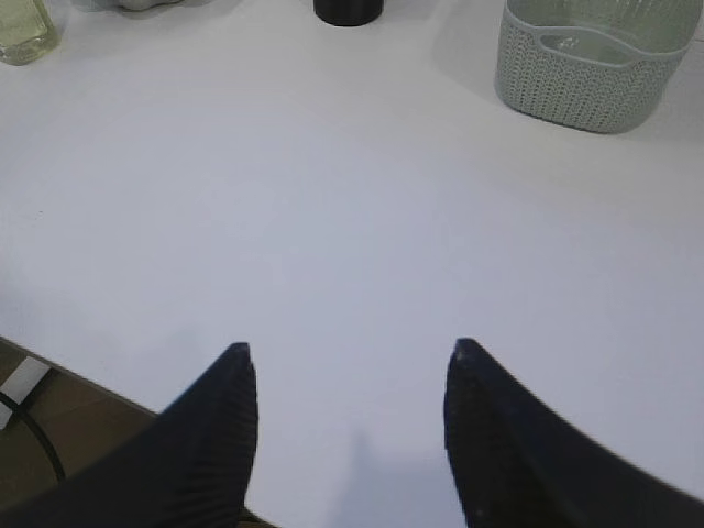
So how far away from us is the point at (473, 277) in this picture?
39.5 cm
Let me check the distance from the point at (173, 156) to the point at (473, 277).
27.7 cm
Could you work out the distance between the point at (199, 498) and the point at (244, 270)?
32.9 cm
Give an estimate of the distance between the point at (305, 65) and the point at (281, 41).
5.2 cm
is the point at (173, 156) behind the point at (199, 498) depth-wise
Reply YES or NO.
YES
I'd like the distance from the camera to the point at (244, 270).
40.2 cm
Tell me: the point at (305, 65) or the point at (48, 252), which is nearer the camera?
the point at (48, 252)
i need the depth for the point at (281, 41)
58.1 cm
